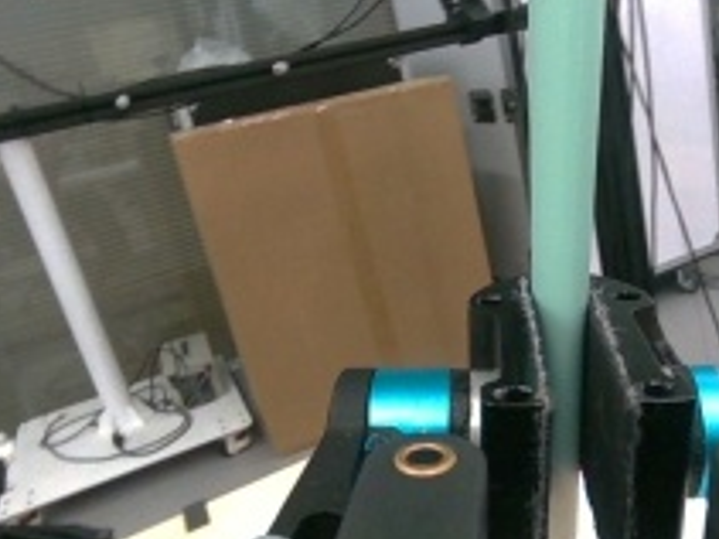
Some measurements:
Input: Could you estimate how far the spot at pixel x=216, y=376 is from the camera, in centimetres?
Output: 231.9 centimetres
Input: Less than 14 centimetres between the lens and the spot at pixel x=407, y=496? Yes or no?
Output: yes
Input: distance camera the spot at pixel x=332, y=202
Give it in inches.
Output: 76.8 inches
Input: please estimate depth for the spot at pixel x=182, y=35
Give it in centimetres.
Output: 239.6 centimetres
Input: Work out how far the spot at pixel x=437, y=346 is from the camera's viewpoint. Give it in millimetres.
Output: 2096 millimetres
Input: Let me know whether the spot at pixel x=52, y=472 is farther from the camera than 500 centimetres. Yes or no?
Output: no
